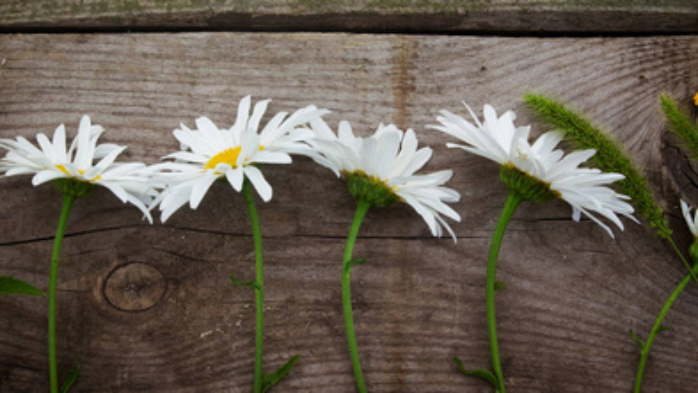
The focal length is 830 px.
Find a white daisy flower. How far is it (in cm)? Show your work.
Position in the image: (540, 164)
Edges: (441, 112), (636, 219)
Span in pixels = √((636 − 441)² + (219 − 112)²) = 222 px
Physical span ≈ 7.2 cm
Distance from the camera = focal length × physical span ÷ span in pixels = 830 × 7.2 ÷ 222 = 26.9 cm
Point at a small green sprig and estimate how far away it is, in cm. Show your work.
Position in the image: (604, 157)
Edges: (528, 93), (684, 260)
Span in pixels = √((684 − 528)² + (260 − 93)²) = 229 px
Physical span ≈ 7.8 cm
Distance from the camera = focal length × physical span ÷ span in pixels = 830 × 7.8 ÷ 229 = 28.3 cm
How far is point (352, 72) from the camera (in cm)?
30.7
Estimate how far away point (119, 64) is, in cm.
30.8
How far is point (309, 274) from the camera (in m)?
0.30
